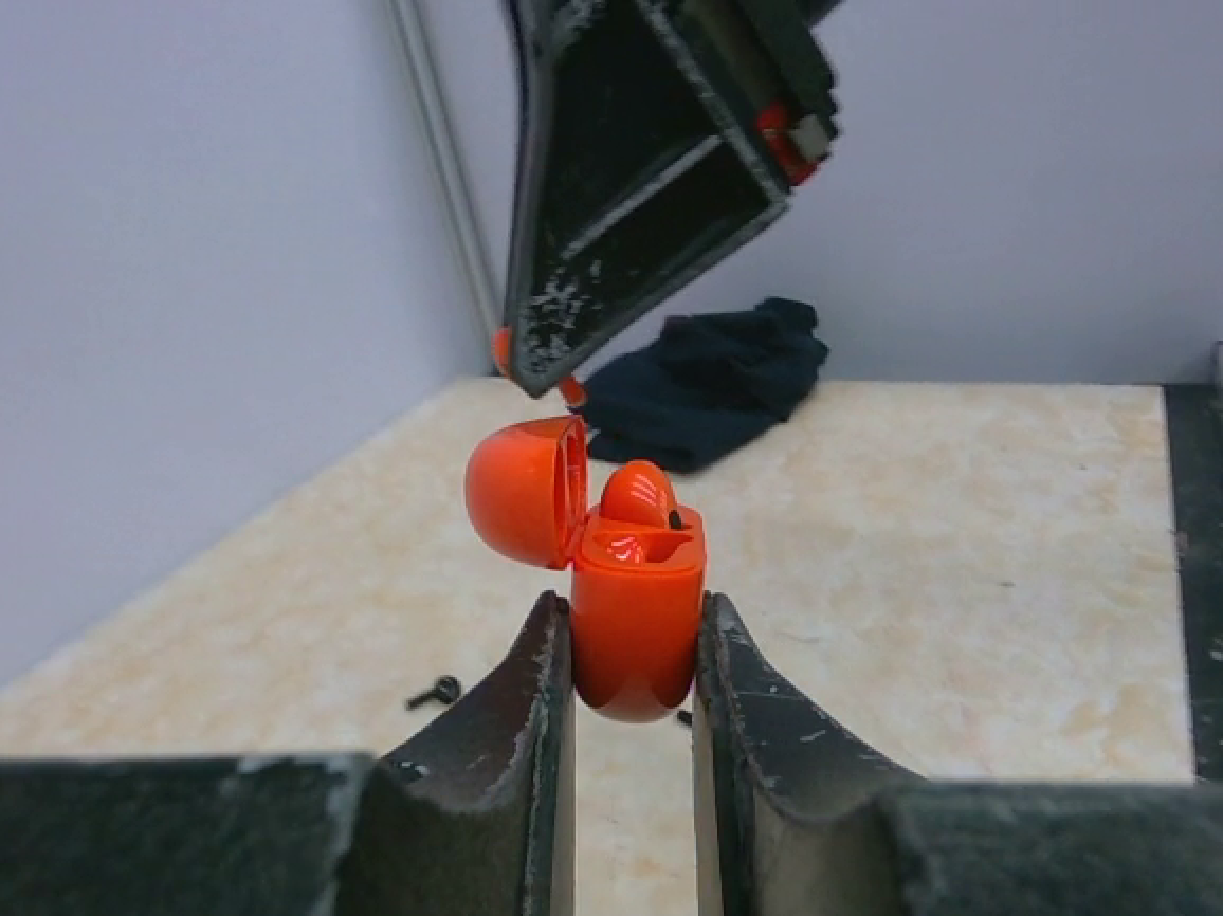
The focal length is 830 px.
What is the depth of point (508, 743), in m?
0.083
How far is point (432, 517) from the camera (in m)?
0.673
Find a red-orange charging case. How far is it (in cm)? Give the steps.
Position in the image: (633, 551)
Opposite edges: (526, 423), (689, 685)
Span in the image = sqrt((689 - 526)**2 + (685 - 423)**2) = 309 px
Real span ~ 4.7 cm
Depth = focal length * real span / span in the image = 830 * 4.7 / 309 = 12.6 cm
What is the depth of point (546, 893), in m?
0.078
